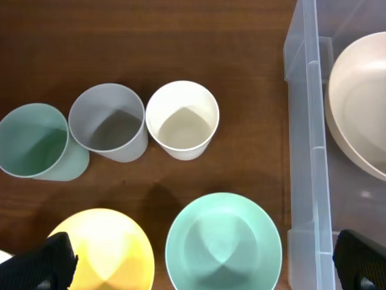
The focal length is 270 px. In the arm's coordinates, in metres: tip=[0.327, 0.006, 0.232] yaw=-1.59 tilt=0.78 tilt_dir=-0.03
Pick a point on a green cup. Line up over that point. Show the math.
Green cup: pixel (32, 141)
Going straight down, the gripper lands at: (203, 241)
Error right in the image ≈ -0.200 m
Error up in the image ≈ 0.110 m
Image right, in the arm's axes = (cos(yaw), sin(yaw)) = (cos(-1.59), sin(-1.59)) = (-0.019, -1.000)
Image up, in the arm's axes = (-sin(yaw), cos(yaw)) = (1.000, -0.019)
Move = error right · image right + error up · image up = -0.200 · (-0.019, -1.000) + 0.110 · (1.000, -0.019) = (0.114, 0.198) m
Target = tip + move = (0.327, 0.006) + (0.114, 0.198) = (0.441, 0.204) m
Length of the move = √(0.114² + 0.198²) = 0.228 m
Lined up before the move (within 0.02 m)? 0.228 ≥ 0.02, so no
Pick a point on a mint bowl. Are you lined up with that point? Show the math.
Mint bowl: pixel (224, 244)
Going straight down, the gripper lands at: (203, 241)
Error right in the image ≈ 0.024 m
Error up in the image ≈ -0.004 m
Image right, in the arm's axes = (cos(yaw), sin(yaw)) = (cos(-1.59), sin(-1.59)) = (-0.019, -1.000)
Image up, in the arm's axes = (-sin(yaw), cos(yaw)) = (1.000, -0.019)
Move = error right · image right + error up · image up = 0.024 · (-0.019, -1.000) + (-0.004) · (1.000, -0.019) = (-0.004, -0.024) m
Target = tip + move = (0.327, 0.006) + (-0.004, -0.024) = (0.323, -0.018) m
Length of the move = √((-0.004)² + (-0.024)²) = 0.024 m
Lined up (within 0.02 m)? 0.024 ≥ 0.02, so no
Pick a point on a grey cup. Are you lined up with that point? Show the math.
Grey cup: pixel (110, 121)
Going straight down, the gripper lands at: (203, 241)
Error right in the image ≈ -0.120 m
Error up in the image ≈ 0.144 m
Image right, in the arm's axes = (cos(yaw), sin(yaw)) = (cos(-1.59), sin(-1.59)) = (-0.019, -1.000)
Image up, in the arm's axes = (-sin(yaw), cos(yaw)) = (1.000, -0.019)
Move = error right · image right + error up · image up = -0.120 · (-0.019, -1.000) + 0.144 · (1.000, -0.019) = (0.146, 0.117) m
Target = tip + move = (0.327, 0.006) + (0.146, 0.117) = (0.473, 0.123) m
Length of the move = √(0.146² + 0.117²) = 0.187 m
Lined up (within 0.02 m)? 0.187 ≥ 0.02, so no
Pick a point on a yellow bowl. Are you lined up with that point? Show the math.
Yellow bowl: pixel (105, 249)
Going straight down, the gripper lands at: (203, 241)
Error right in the image ≈ -0.115 m
Error up in the image ≈ -0.009 m
Image right, in the arm's axes = (cos(yaw), sin(yaw)) = (cos(-1.59), sin(-1.59)) = (-0.019, -1.000)
Image up, in the arm's axes = (-sin(yaw), cos(yaw)) = (1.000, -0.019)
Move = error right · image right + error up · image up = -0.115 · (-0.019, -1.000) + (-0.009) · (1.000, -0.019) = (-0.007, 0.115) m
Target = tip + move = (0.327, 0.006) + (-0.007, 0.115) = (0.320, 0.121) m
Length of the move = √((-0.007)² + 0.115²) = 0.115 m
Lined up (within 0.02 m)? 0.115 ≥ 0.02, so no
